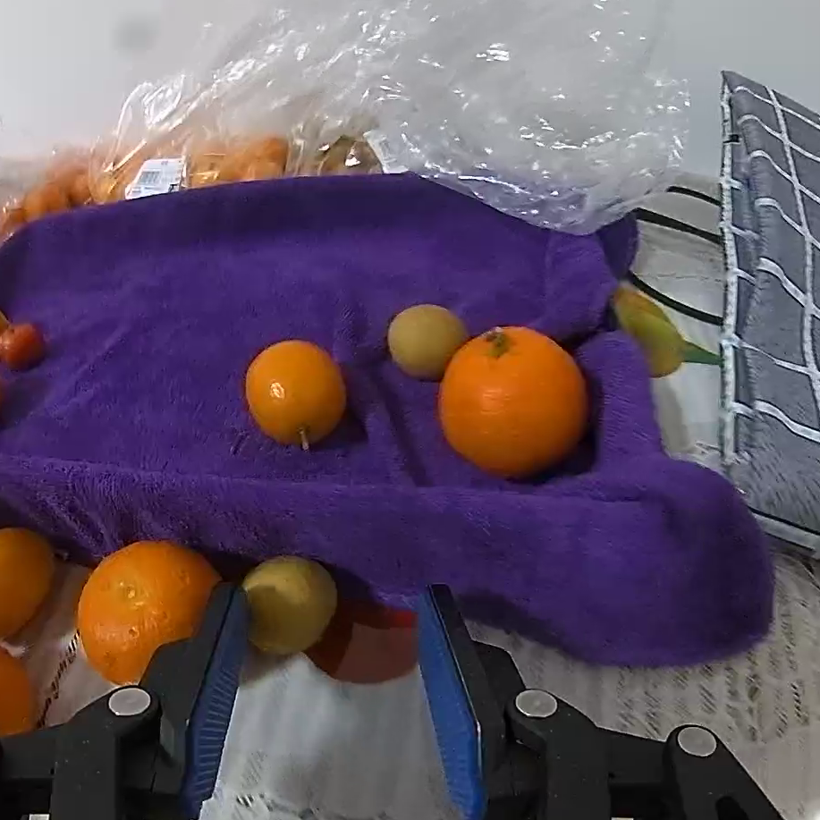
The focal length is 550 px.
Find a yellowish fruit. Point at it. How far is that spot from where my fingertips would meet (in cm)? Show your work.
Where the fingertips would meet: at (332, 609), depth: about 12.9 cm
Yellowish fruit: at (290, 604), depth: about 12.4 cm
Forward = object depth - fingertip depth = 12.4 - 12.9 = -0.5 cm
Right of the fingertips: about -1.0 cm
Down from the fingertips: about -0.3 cm
Distance = sqrt(forward^2 + right^2 + down^2) = sqrt((-0.5)^2 + (-1.0)^2 + (-0.3)^2) = 1.2 cm
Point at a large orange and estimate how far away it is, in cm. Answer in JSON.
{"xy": [513, 401], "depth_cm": 13.6}
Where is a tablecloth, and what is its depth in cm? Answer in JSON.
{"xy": [722, 709], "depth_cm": 10.1}
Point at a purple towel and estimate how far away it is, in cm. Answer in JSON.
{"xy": [230, 280], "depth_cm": 25.9}
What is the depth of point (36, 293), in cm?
28.7
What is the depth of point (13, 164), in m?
0.36
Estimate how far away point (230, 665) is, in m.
0.10
